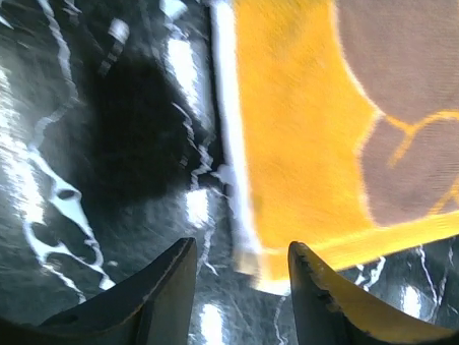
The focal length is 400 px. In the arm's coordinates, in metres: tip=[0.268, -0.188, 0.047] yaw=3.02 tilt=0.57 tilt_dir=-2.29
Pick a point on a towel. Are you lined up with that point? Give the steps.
Towel: at (395, 87)
Going straight down, the gripper lands at: (214, 213)
Gap right in the picture ≈ 0.084 m
Gap up in the picture ≈ 0.055 m
Picture right, in the arm's axes = (cos(yaw), sin(yaw)) = (cos(3.02), sin(3.02)) = (-0.993, 0.121)
Picture up, in the arm's axes = (-sin(yaw), cos(yaw)) = (-0.121, -0.993)
Move = gap right × picture right + gap up × picture up = 0.084 × (-0.993, 0.121) + 0.055 × (-0.121, -0.993) = (-0.090, -0.044) m
Target = tip + move = (0.268, -0.188) + (-0.090, -0.044) = (0.178, -0.232) m
Length of the move = √((-0.090)² + (-0.044)²) = 0.100 m
Lined up (within 0.02 m)? 0.100 ≥ 0.02, so no
